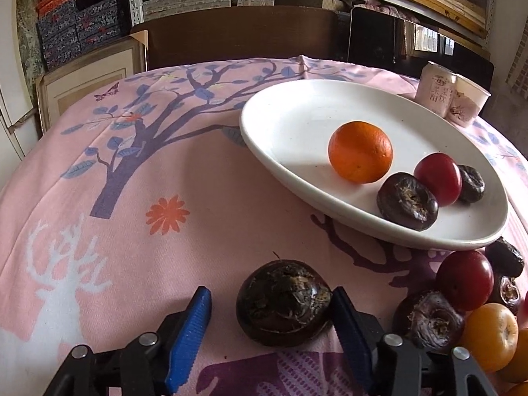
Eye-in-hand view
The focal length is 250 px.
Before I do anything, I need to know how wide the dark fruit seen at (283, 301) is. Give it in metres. 0.041 metres.
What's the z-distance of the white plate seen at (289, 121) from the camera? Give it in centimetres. 21.9 centimetres.
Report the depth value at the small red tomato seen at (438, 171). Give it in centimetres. 13.7 centimetres.
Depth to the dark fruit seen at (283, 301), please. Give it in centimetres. 9.7 centimetres.
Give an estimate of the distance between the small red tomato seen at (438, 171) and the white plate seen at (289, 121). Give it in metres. 0.143 metres.
